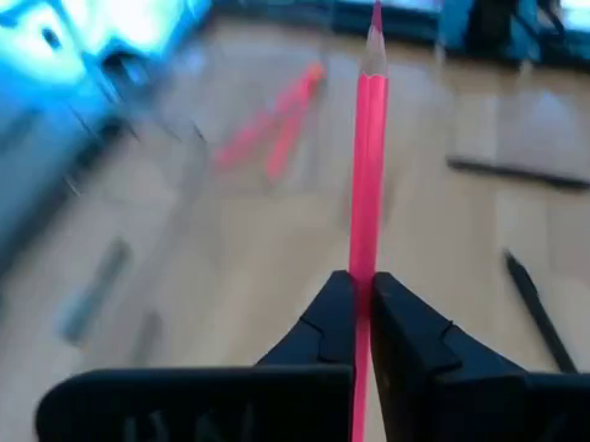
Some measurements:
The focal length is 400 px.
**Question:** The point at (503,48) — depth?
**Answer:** 0.471 m

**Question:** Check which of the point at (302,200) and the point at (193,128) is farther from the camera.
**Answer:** the point at (193,128)

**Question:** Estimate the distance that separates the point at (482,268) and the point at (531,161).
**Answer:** 0.147 m

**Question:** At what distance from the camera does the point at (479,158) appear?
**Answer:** 0.391 m

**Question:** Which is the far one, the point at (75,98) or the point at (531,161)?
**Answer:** the point at (75,98)

